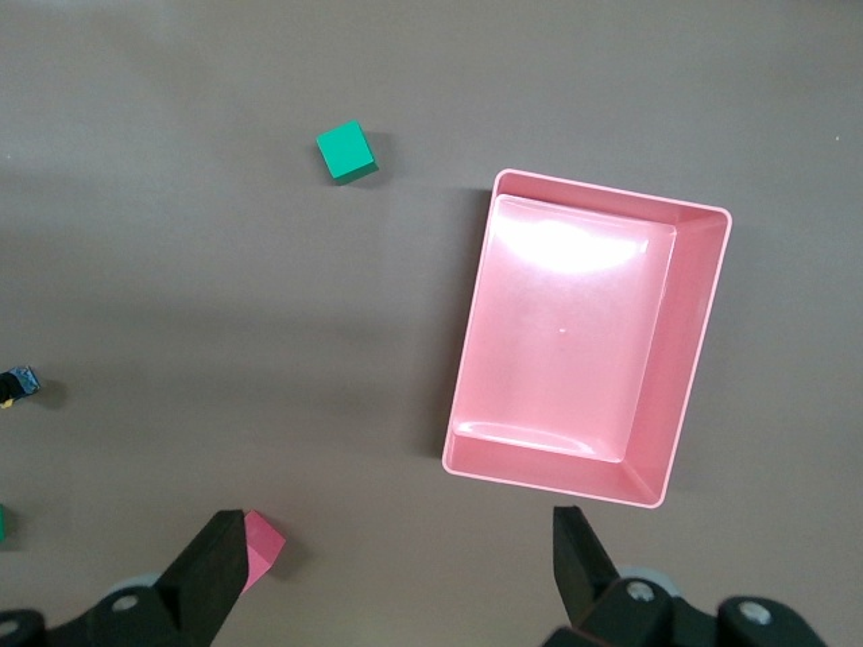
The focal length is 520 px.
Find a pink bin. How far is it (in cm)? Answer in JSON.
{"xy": [598, 276], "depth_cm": 62.2}
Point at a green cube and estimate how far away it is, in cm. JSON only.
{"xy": [345, 151], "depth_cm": 56.2}
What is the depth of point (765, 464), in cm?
65.0
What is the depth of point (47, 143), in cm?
62.1
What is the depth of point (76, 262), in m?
0.640
